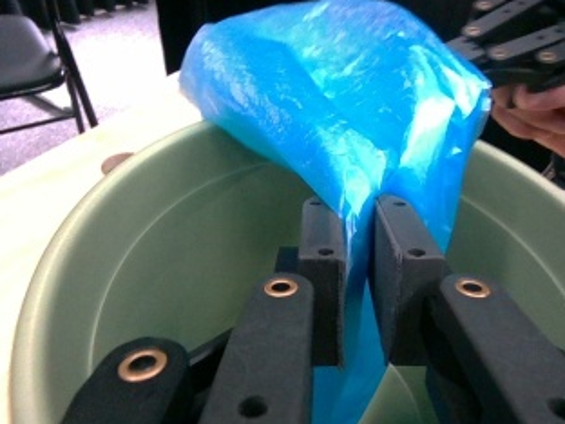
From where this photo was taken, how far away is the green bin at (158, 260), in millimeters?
About 188 millimeters.
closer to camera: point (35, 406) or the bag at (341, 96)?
Point (35, 406).
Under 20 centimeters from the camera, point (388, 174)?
Yes.
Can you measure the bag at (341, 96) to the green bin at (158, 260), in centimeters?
About 11 centimeters.
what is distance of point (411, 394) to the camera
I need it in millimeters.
About 292 millimeters.
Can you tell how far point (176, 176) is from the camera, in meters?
About 0.19 meters.
